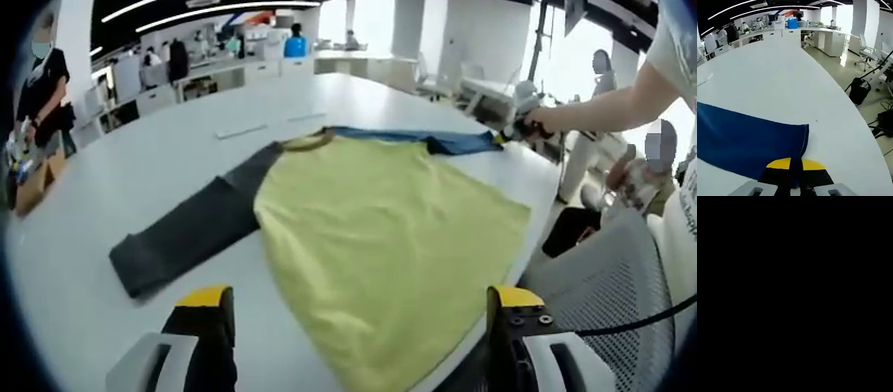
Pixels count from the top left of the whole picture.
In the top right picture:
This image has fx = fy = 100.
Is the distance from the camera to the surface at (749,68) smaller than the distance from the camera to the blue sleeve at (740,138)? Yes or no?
No

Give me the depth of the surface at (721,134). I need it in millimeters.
130 mm

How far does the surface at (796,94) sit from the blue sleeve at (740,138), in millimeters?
128 mm

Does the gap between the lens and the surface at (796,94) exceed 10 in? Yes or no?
No

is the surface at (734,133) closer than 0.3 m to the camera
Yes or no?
Yes

